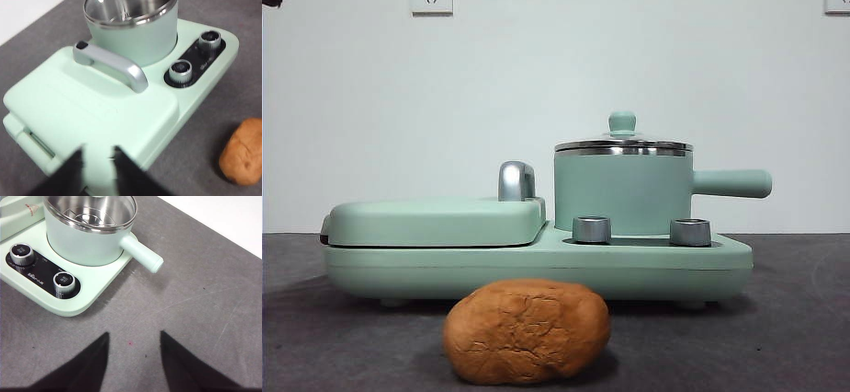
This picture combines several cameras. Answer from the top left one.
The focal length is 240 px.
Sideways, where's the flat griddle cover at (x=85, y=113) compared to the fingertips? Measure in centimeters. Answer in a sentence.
Laterally, the flat griddle cover at (x=85, y=113) lies away from the gripper tips by 2.0 cm to the left.
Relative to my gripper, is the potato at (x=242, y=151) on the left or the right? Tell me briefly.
The potato at (x=242, y=151) is positioned to the gripper's right.
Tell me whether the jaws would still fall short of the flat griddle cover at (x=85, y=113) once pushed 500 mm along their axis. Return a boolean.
False
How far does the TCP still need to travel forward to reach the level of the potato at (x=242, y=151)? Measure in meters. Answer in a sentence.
Moving straight along its axis, the tool tip reaches the level of the potato at (x=242, y=151) after 0.137 m.
